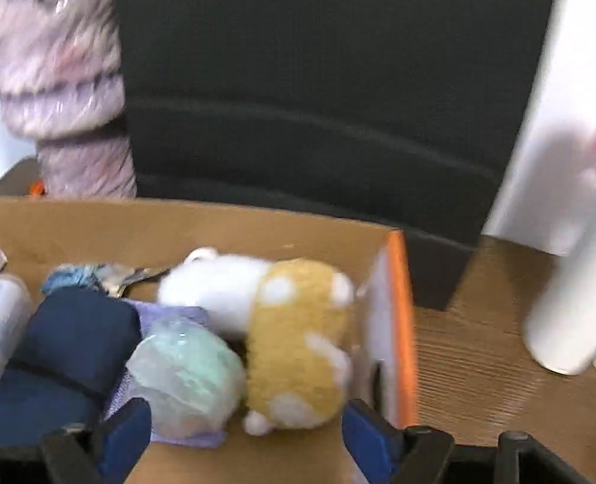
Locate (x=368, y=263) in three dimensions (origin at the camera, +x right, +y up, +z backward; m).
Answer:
(0.047, -0.014, -0.294)

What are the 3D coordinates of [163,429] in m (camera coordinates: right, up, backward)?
(-0.068, -0.096, -0.205)

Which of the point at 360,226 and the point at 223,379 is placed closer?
the point at 223,379

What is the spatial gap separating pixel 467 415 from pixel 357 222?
5.82 inches

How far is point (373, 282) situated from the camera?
287 millimetres

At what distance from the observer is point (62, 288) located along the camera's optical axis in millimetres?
270

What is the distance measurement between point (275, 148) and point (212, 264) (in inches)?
3.43

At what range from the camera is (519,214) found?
0.393 m

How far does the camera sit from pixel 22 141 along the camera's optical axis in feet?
1.554

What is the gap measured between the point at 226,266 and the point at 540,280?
0.933ft

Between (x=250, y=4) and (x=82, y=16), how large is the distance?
0.422 feet

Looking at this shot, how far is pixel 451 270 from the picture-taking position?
305 millimetres

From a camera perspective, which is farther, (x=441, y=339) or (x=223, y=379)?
(x=441, y=339)

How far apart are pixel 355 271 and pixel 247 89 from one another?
13.9 centimetres

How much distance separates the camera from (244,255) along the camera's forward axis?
29.9 cm

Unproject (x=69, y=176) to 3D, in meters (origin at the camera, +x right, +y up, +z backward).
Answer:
(-0.197, 0.062, -0.350)

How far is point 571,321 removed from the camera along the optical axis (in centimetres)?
26.5

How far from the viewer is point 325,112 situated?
0.265 m

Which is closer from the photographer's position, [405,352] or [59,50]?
[405,352]

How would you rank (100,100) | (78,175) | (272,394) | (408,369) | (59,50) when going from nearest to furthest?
(408,369) < (272,394) < (59,50) < (100,100) < (78,175)

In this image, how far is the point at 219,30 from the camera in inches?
9.60

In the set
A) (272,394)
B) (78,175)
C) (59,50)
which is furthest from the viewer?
(78,175)

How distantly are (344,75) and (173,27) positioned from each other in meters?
0.108
